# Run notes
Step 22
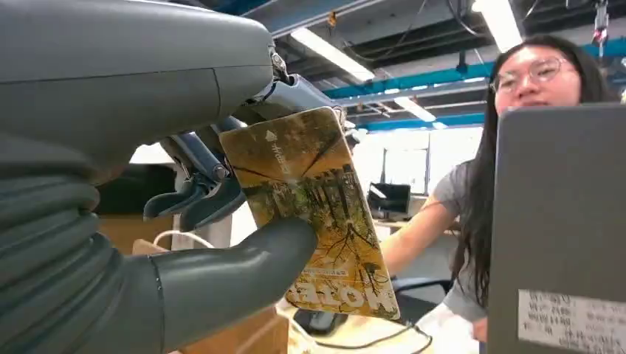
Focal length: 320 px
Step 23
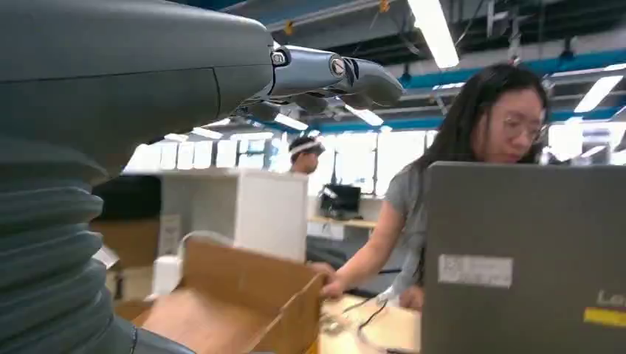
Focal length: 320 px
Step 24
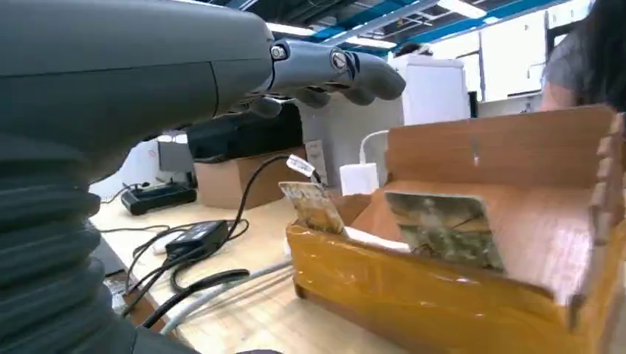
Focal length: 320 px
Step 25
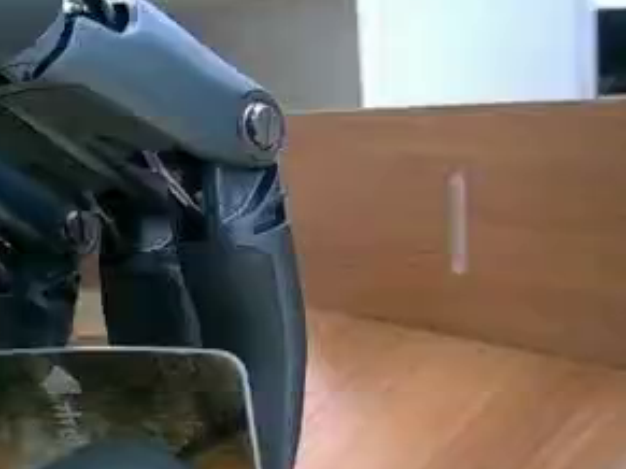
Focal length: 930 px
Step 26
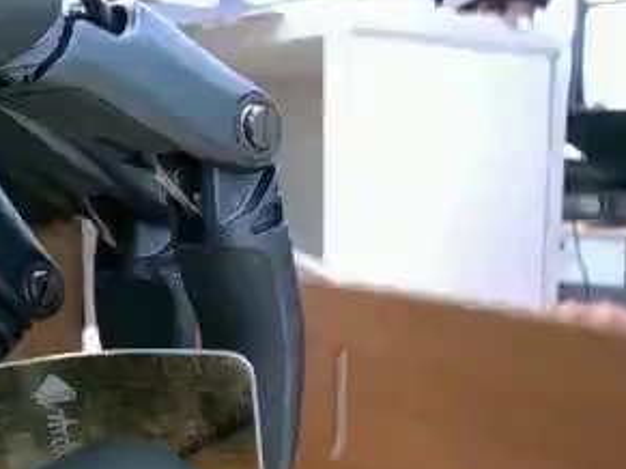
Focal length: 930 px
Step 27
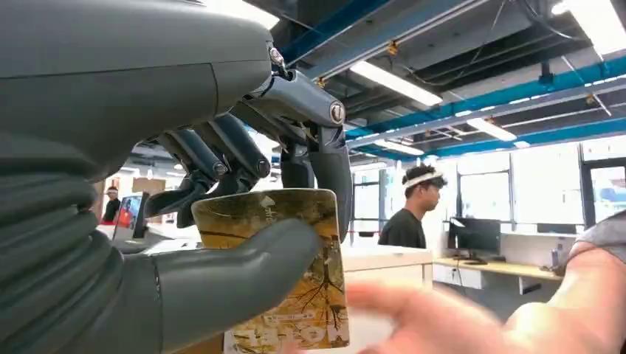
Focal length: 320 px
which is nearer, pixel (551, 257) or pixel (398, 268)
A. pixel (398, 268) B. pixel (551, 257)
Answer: A
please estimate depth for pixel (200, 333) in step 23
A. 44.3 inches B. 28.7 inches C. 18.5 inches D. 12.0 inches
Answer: D
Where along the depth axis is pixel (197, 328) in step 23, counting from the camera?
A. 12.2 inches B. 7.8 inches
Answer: A
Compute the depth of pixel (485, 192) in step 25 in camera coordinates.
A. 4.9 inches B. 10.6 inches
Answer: B
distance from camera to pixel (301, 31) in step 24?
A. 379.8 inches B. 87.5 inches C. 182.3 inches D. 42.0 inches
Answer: C
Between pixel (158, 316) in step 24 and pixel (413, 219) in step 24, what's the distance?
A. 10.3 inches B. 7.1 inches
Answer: A
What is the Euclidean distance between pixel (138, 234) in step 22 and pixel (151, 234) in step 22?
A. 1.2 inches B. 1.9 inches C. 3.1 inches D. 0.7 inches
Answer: A
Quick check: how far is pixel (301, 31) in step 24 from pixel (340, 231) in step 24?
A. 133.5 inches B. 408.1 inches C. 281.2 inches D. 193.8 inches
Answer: D
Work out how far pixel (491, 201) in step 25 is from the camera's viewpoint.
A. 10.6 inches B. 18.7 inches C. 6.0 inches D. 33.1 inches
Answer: A
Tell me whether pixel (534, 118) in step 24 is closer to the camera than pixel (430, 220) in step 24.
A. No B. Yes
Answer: A
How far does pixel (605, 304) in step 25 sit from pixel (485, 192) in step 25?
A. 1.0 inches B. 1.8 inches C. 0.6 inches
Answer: B
